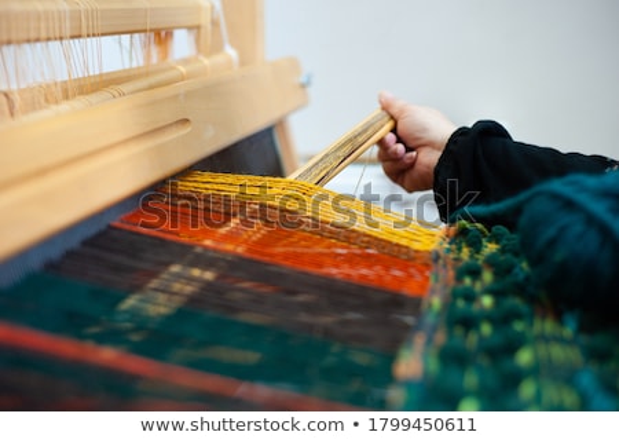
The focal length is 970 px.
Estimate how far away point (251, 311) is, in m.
0.748
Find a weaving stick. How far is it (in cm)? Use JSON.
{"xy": [345, 149], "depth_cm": 104.8}
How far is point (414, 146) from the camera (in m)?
1.254
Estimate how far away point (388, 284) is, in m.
0.793
